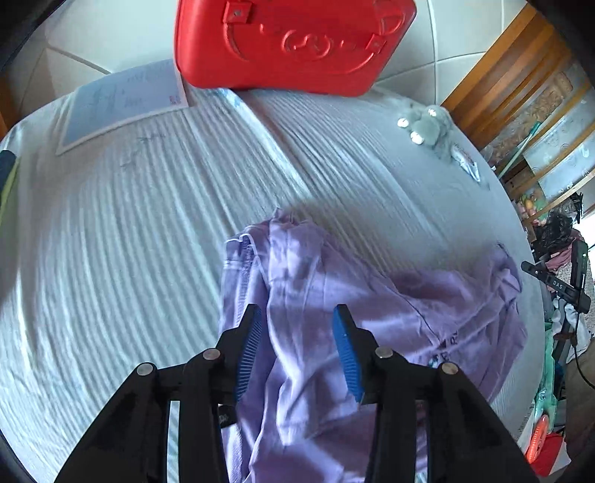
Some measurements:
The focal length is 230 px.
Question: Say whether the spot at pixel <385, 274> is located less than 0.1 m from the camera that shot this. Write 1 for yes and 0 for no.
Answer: 0

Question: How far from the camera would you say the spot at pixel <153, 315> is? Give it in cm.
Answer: Around 13.7 cm.

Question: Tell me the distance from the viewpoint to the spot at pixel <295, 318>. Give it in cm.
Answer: That's 14.5 cm.

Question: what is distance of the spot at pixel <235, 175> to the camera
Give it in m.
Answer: Maybe 0.198 m.

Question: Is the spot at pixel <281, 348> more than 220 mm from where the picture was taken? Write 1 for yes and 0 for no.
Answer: 0

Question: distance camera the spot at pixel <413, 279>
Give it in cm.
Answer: The depth is 20.2 cm.

